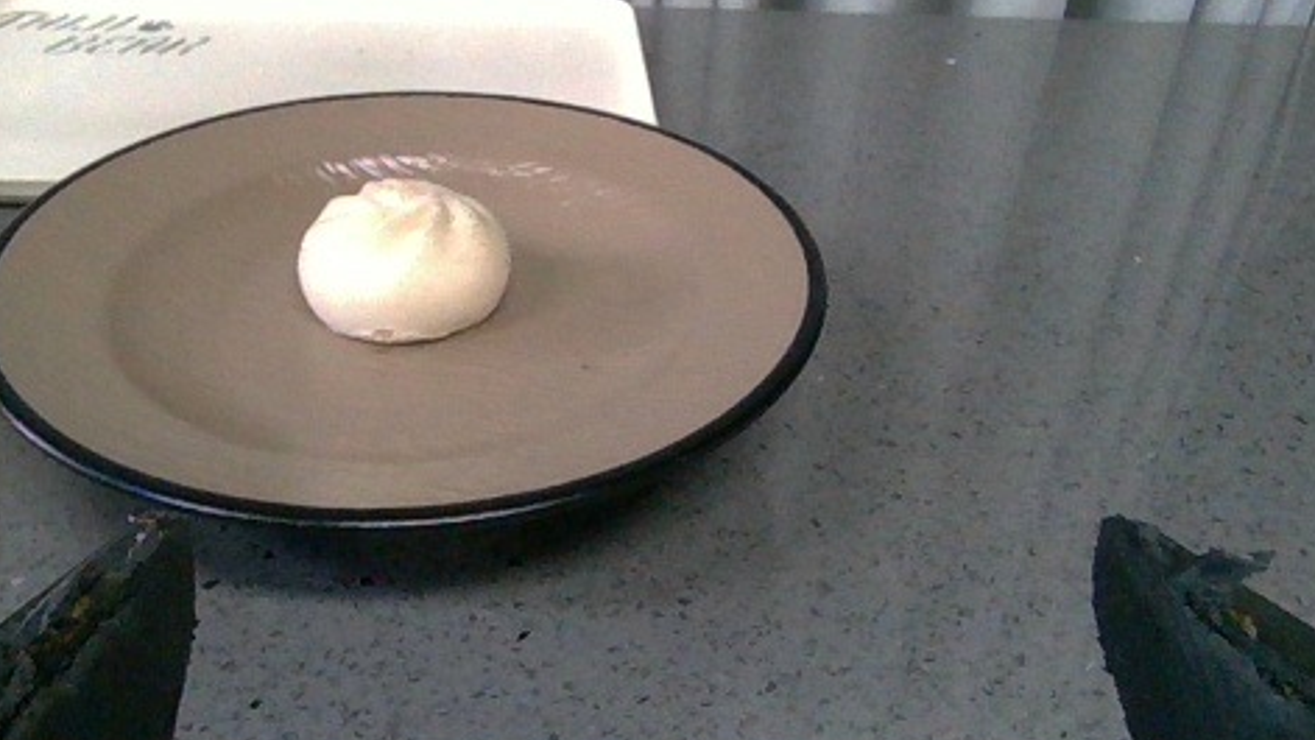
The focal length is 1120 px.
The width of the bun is 5.8cm.
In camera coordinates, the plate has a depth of 31.5cm.
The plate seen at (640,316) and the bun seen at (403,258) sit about 7.0cm from each other.
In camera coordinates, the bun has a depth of 29.3cm.
